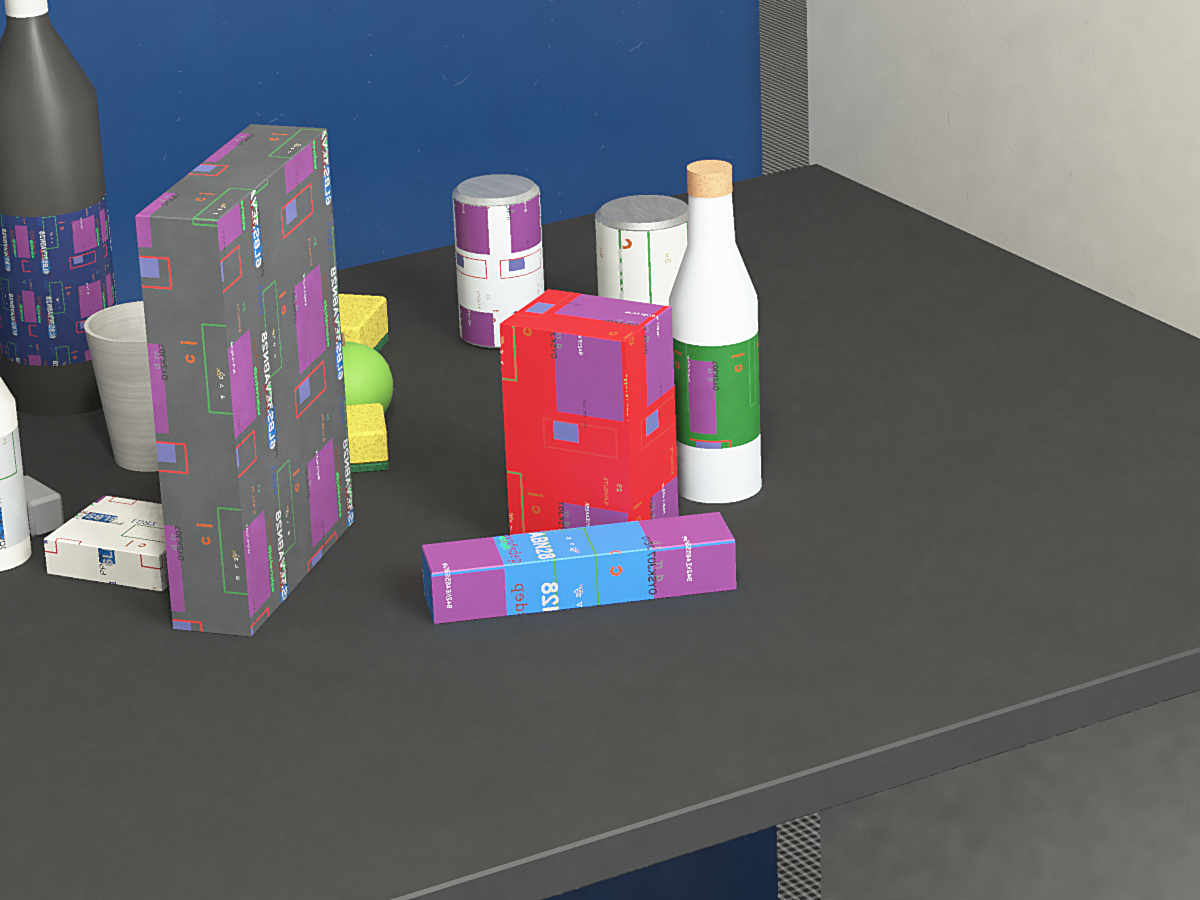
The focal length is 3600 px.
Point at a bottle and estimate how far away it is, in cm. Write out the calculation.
Position in the image: (715, 349)
Edges: (706, 160), (722, 502)
Span in the image = √((722 - 706)² + (502 - 160)²) = 342 px
Real span ≈ 23.6 cm
Depth = focal length · real span / span in the image = 3600 · 23.6 / 342 = 248.4 cm
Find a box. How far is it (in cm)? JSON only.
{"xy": [112, 545], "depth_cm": 236.5}
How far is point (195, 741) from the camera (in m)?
2.157
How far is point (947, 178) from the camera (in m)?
2.961
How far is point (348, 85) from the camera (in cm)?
301.6
